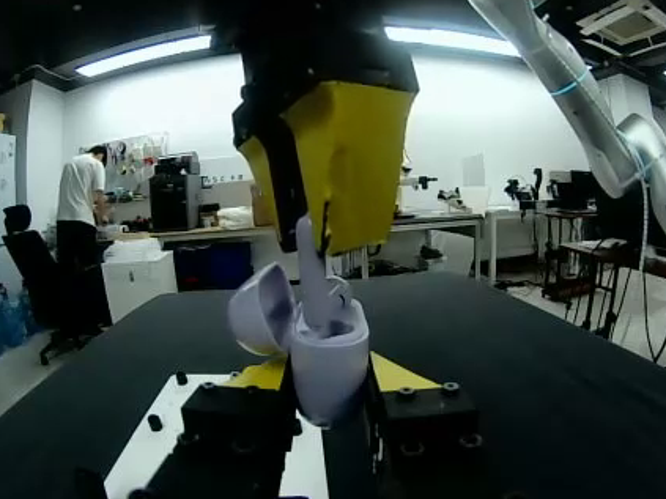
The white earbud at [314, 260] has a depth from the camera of 0.08 metres.
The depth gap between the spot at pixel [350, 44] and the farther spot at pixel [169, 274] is 2.10 metres.
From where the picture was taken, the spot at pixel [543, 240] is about 3.19 metres away.
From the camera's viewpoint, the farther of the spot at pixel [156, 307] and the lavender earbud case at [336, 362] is the spot at pixel [156, 307].
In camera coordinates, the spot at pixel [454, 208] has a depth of 2.49 metres.
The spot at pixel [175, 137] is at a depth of 2.91 metres.
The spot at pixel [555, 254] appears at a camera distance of 2.53 metres.
